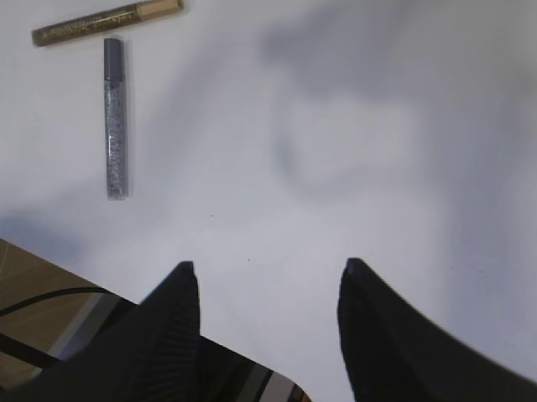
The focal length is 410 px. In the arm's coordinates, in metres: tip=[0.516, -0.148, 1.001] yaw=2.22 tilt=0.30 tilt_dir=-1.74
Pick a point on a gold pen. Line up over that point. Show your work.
Gold pen: at (107, 22)
Where the gripper would land: (316, 163)
Offset right in the image ≈ -0.167 m
Offset up in the image ≈ 0.108 m
Image right, in the arm's axes = (cos(yaw), sin(yaw)) = (cos(2.22), sin(2.22)) = (-0.605, 0.797)
Image up, in the arm's axes = (-sin(yaw), cos(yaw)) = (-0.797, -0.605)
Move = offset right × image right + offset up × image up = -0.167 × (-0.605, 0.797) + 0.108 × (-0.797, -0.605) = (0.015, -0.198) m
Target = tip + move = (0.516, -0.148) + (0.015, -0.198) = (0.531, -0.346) m
Length of the move = √(0.015² + (-0.198)²) = 0.199 m
Lined up before moving (within 0.02 m)? 0.199 ≥ 0.02, so no
